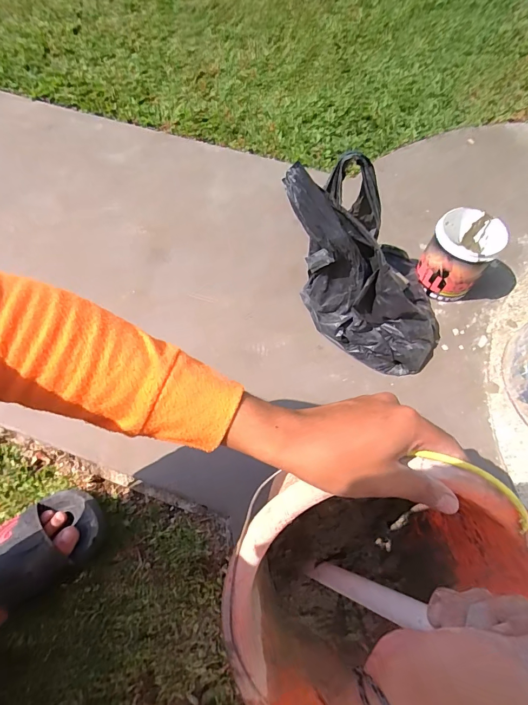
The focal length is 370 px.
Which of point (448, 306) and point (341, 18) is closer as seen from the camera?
point (448, 306)

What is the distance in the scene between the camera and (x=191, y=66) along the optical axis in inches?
44.76

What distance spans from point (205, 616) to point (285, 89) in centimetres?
127.6

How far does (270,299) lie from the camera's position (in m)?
0.701

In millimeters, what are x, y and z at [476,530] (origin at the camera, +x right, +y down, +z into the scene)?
(210, 176, 370)

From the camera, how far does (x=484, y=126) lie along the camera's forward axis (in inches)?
39.44

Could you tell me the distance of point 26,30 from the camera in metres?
1.136

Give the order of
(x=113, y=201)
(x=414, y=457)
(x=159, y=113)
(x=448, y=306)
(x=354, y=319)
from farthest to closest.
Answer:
(x=159, y=113)
(x=113, y=201)
(x=448, y=306)
(x=354, y=319)
(x=414, y=457)

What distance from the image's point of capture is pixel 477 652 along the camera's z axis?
0.618 ft

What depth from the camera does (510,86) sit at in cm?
111.6

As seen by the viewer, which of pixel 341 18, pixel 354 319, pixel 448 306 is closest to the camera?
pixel 354 319

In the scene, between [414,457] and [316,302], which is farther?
[316,302]

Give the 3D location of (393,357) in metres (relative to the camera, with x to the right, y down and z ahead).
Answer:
(0.212, 0.008, 0.614)

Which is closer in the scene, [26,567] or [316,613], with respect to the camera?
[316,613]

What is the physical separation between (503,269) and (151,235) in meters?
0.714

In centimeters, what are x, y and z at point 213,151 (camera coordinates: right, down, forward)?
(-12.4, -49.8, 92.8)

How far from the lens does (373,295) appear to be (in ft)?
1.978

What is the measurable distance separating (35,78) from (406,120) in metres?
1.024

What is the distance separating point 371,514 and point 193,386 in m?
0.351

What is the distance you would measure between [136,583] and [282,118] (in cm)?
109.5

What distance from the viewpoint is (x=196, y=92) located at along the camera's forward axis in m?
1.083

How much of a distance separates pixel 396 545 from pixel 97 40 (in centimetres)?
154.8

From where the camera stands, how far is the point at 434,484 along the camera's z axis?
268 millimetres
